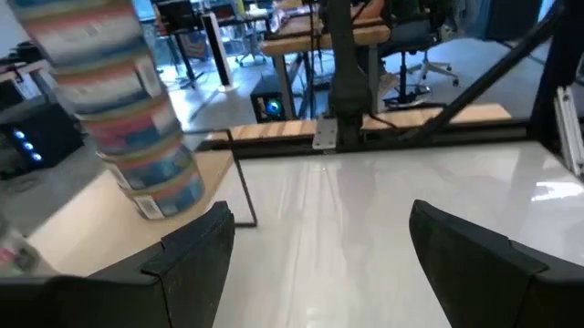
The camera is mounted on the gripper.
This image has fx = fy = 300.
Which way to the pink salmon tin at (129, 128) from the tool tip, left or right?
left
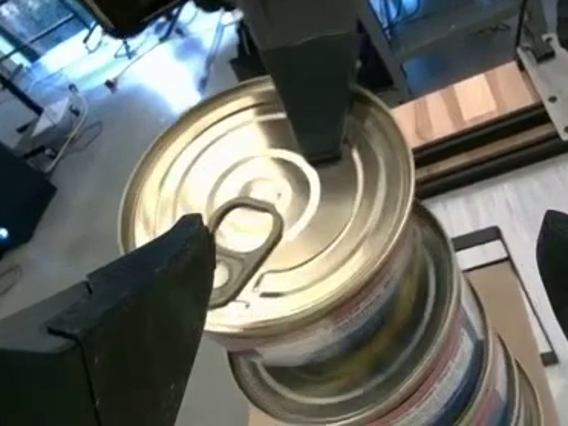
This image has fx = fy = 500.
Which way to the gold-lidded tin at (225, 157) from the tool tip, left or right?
left
